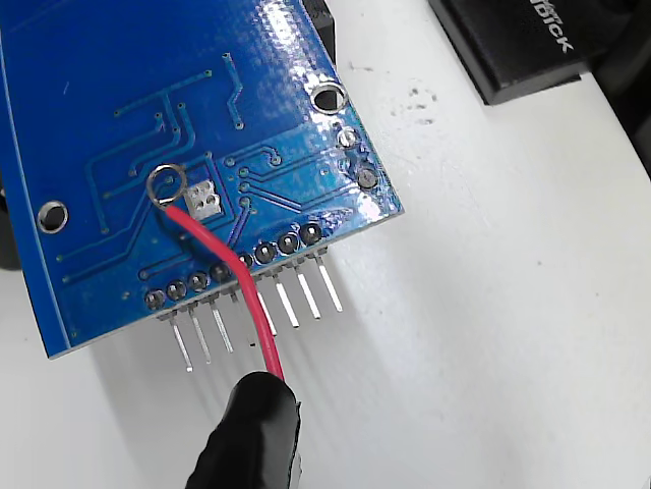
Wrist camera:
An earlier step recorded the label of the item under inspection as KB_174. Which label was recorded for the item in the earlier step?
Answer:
The recorded label was KB_174.
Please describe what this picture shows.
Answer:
A blue circuit board with a row of metal pins lies over a white surface, while a black tool with a red shaft ending in a small metal loop reaches over it and dark objects sit near the edges.
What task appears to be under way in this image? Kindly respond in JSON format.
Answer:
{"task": "probing or inspecting an electronic board with a loop-tipped tool", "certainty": "moderate"}
Straight-line distance, the point @ (520,42) to the spot at (386,430) in m? Roughly is fine.
Answer:
approx 0.14 m
